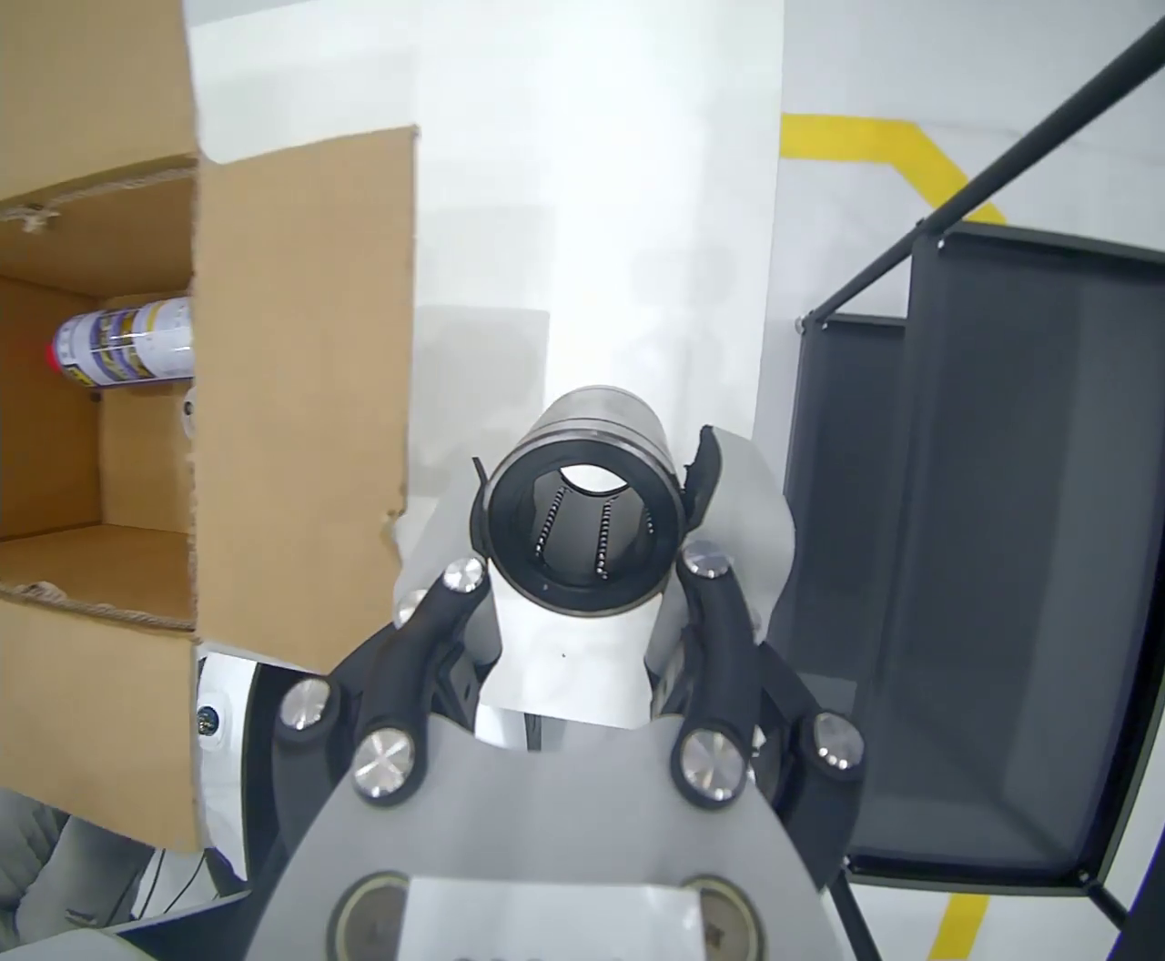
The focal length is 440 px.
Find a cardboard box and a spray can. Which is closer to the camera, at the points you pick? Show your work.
Cardboard box: at (297, 258), depth ≈ 18.0 cm
Spray can: at (103, 348), depth ≈ 31.0 cm
Depths: 18.0 < 31.0
Answer: cardboard box
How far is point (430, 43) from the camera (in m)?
0.333
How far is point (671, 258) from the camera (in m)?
0.320
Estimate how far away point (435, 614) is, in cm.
8.1
